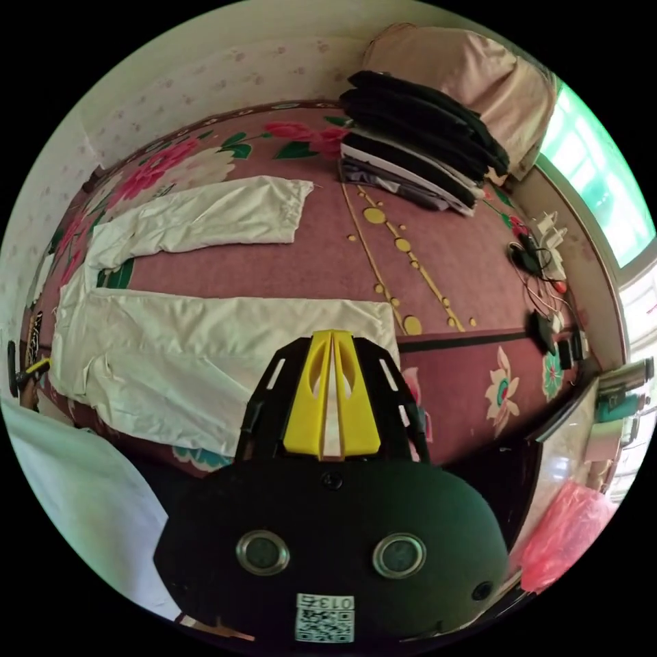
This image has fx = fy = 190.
What's the camera's distance to the spot at (352, 185) in cm? Tell me briefly. 50.7 centimeters.
Say the depth of the spot at (367, 212). In cm, please. Tell me briefly. Roughly 46.6 centimeters from the viewpoint.
Straight-line distance, the spot at (290, 484) to the spot at (363, 201) in cm? Tell me briefly. 61.9 centimeters or so.
What's the distance between the spot at (449, 273) and the spot at (316, 256) in cm? Tell me briefly. I'd say 33.6 centimeters.
Could you estimate how far the spot at (453, 353) is from the camera in cm? Tell me briefly. The camera is 37.0 centimeters from the spot at (453, 353).
camera-to-spot at (449, 273) minus camera-to-spot at (290, 484) in cm? Tell me briefly. Roughly 38.2 centimeters farther from the camera.
Please report the distance between the lens and the spot at (316, 256). In cm, please. Tell me briefly. 40.7 centimeters from the camera.
Where along the depth axis is the spot at (363, 201), counting from the camera in cm? Tell me briefly. 48.1 centimeters from the camera.
